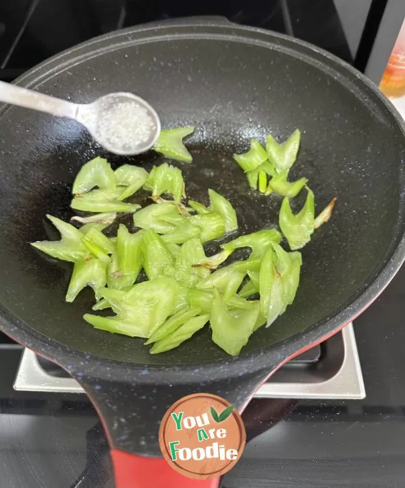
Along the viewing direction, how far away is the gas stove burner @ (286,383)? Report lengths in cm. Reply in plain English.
Looking through the camera, the gas stove burner @ (286,383) is about 51.5 cm away.

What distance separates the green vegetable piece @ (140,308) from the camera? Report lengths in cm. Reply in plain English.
Relative to the camera, the green vegetable piece @ (140,308) sits at a depth of 50.3 cm.

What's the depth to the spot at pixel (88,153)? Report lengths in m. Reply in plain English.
Looking through the camera, the spot at pixel (88,153) is about 0.612 m away.

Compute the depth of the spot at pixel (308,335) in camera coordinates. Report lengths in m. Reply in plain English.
The spot at pixel (308,335) appears at a camera distance of 0.438 m.

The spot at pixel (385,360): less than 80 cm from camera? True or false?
True

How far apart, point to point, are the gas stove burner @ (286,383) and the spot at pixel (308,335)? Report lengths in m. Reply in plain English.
Measured in 3D, the distance from the gas stove burner @ (286,383) to the spot at pixel (308,335) is 0.089 m.

